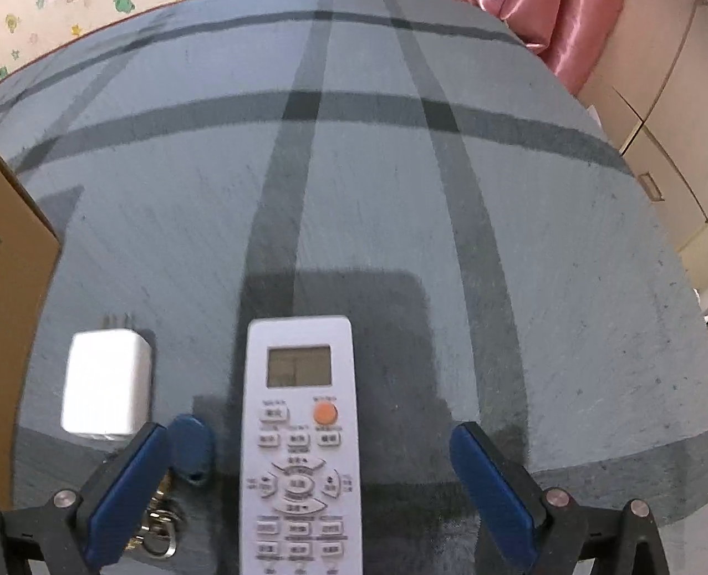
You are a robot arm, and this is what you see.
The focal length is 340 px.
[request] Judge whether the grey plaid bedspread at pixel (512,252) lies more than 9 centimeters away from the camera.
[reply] yes
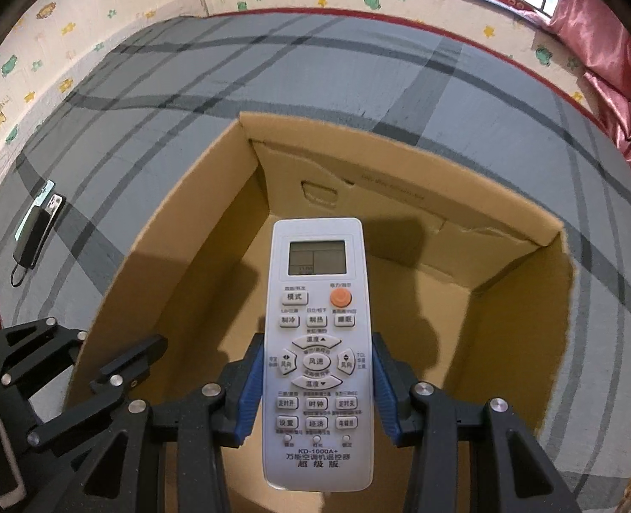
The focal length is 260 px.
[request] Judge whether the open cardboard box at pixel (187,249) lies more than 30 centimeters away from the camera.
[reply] no
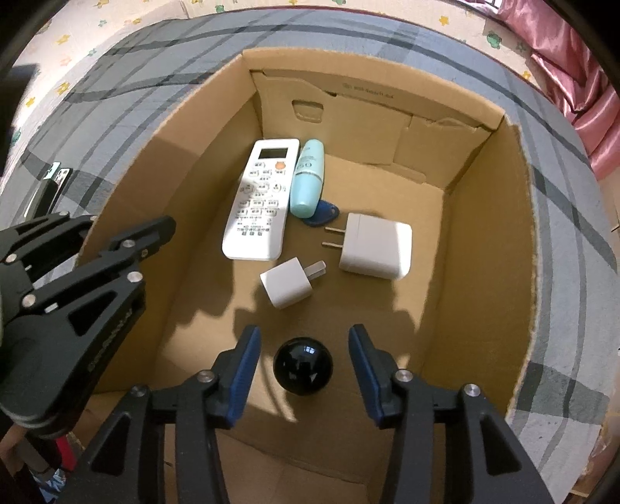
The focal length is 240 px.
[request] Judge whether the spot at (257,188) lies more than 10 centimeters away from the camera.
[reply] yes
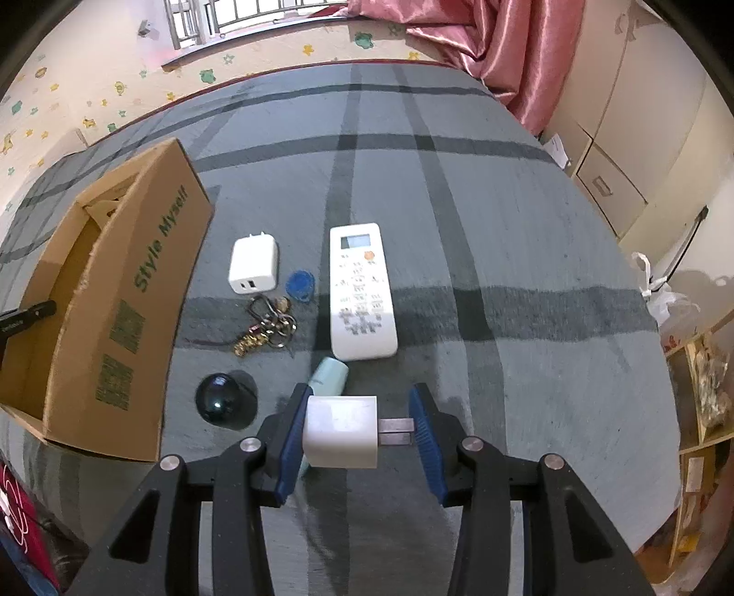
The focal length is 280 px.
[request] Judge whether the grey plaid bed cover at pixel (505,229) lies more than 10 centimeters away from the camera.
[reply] yes
